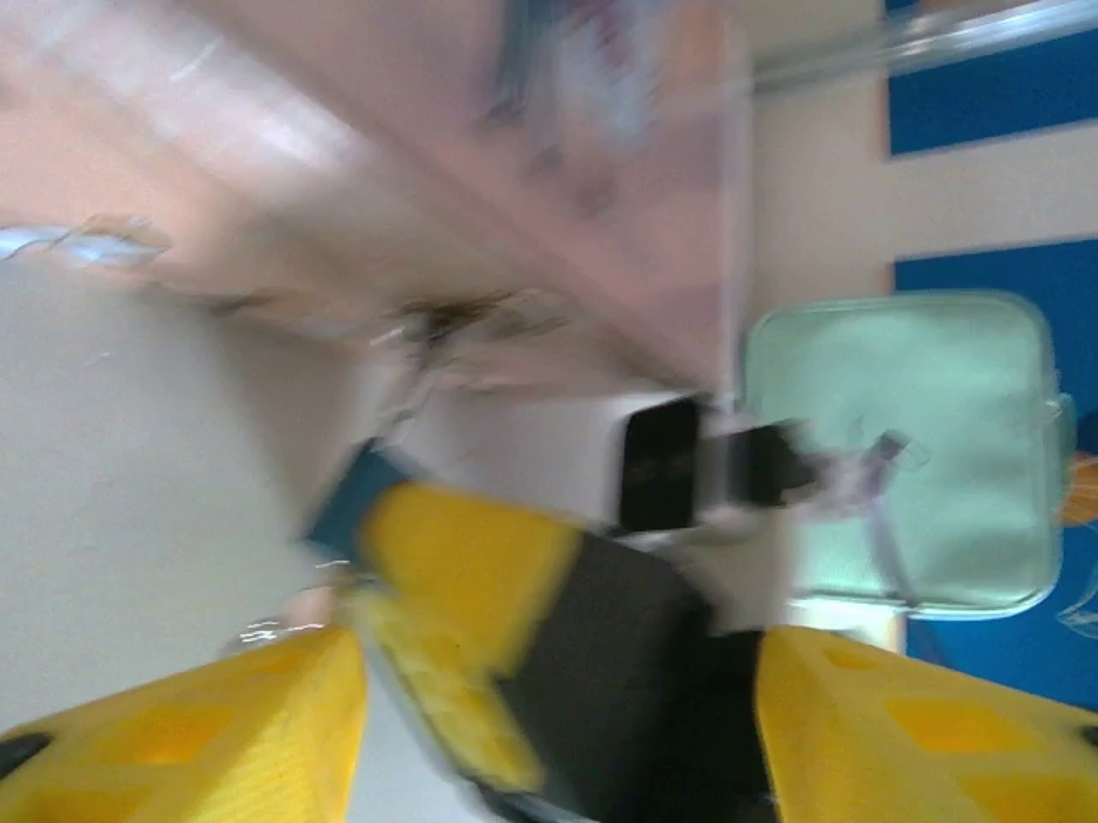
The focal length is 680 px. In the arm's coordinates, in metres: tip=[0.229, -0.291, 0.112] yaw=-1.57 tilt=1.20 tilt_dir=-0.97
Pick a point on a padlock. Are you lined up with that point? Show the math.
Padlock: pixel (352, 498)
Going straight down, the gripper lands at: (133, 609)
Gap right in the picture ~ 0.015 m
Gap up in the picture ~ 0.023 m
Picture right, in the arm's axes = (cos(yaw), sin(yaw)) = (cos(-1.57), sin(-1.57)) = (0.001, -1.000)
Picture up, in the arm's axes = (-sin(yaw), cos(yaw)) = (1.000, 0.001)
Move = gap right * picture right + gap up * picture up = 0.015 * (0.001, -1.000) + 0.023 * (1.000, 0.001) = (0.023, -0.015) m
New position = tip + move = (0.229, -0.291) + (0.023, -0.015) = (0.252, -0.306) m
Length of the move = sqrt(0.023**2 + (-0.015)**2) = 0.027 m
Lined up (within 0.02 m)? 0.027 >= 0.02, so no
